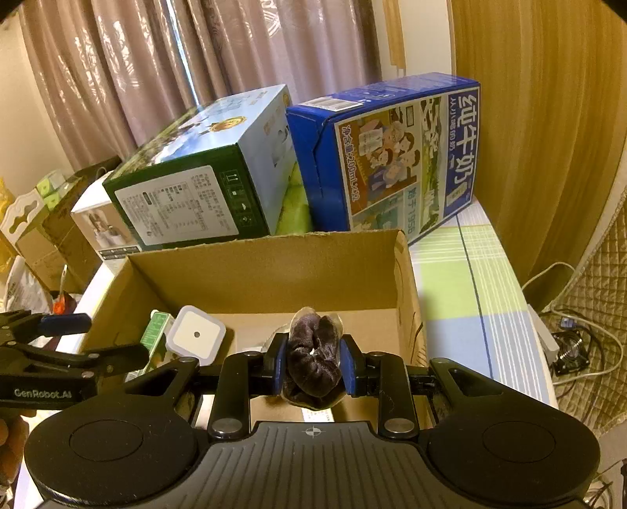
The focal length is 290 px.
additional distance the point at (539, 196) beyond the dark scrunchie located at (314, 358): 36.4 cm
